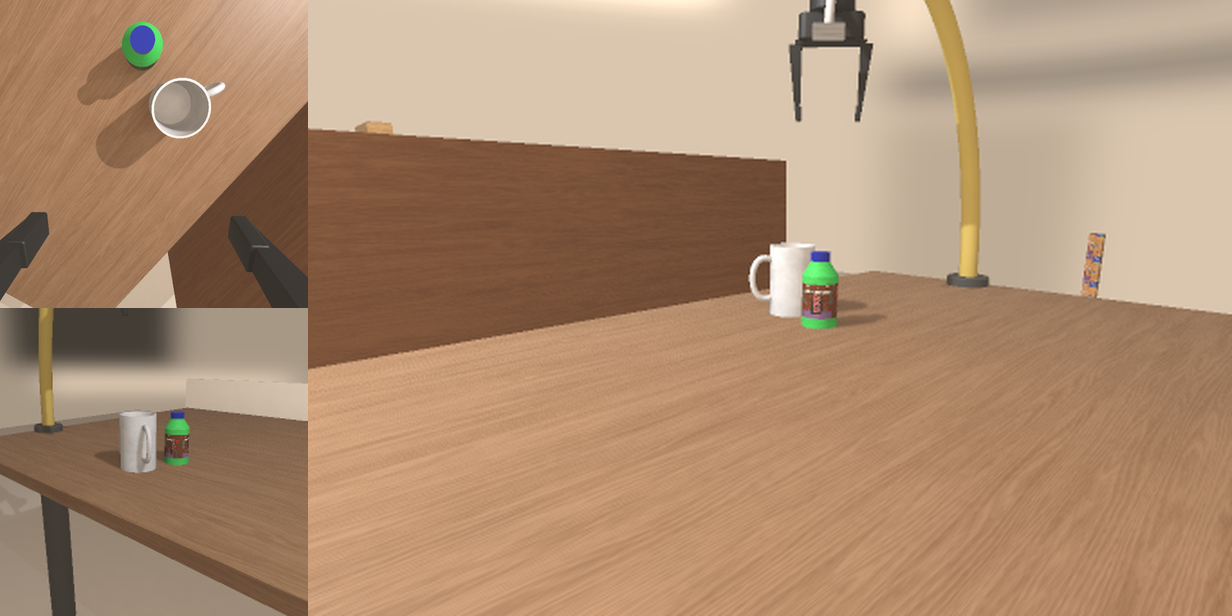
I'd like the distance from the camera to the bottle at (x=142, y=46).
I'd estimate 11.1 inches.
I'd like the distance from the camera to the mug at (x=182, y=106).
It's 16.1 inches away.
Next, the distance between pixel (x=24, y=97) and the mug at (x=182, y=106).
~10.7 inches
